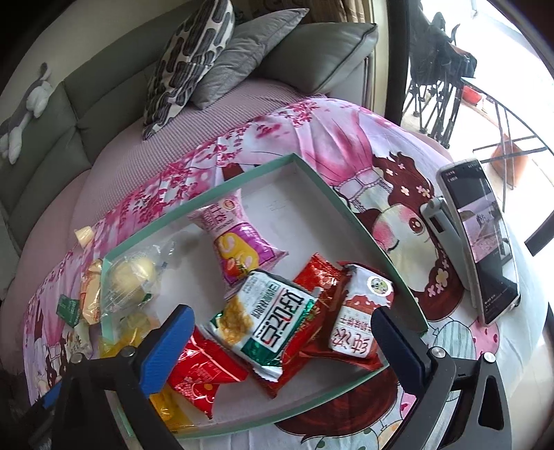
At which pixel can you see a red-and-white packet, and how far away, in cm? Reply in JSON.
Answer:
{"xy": [360, 318], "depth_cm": 13.5}

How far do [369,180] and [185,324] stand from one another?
235mm

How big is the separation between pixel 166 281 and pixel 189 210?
0.087m

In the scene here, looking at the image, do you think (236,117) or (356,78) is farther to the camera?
(356,78)

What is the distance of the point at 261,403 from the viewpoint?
0.139m

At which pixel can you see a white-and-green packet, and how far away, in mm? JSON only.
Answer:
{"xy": [267, 318], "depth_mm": 137}

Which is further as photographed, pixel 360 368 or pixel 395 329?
pixel 360 368

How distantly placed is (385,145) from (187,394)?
14.10 inches

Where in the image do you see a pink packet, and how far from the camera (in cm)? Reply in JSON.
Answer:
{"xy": [239, 249], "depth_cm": 17.5}

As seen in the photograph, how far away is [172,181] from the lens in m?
0.306

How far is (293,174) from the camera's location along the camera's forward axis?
9.76 inches

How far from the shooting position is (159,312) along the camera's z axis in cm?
19.5

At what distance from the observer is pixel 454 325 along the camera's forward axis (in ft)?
0.441

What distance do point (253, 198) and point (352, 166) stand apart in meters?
0.131

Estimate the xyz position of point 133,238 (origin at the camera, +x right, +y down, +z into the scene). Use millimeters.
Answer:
(-187, -7, 225)

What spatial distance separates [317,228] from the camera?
211 millimetres

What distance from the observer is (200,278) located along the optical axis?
0.207 m

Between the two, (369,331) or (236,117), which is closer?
(369,331)

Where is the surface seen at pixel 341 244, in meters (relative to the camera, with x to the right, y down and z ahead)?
(0.057, 0.000, 0.197)

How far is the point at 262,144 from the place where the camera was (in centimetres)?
30.8
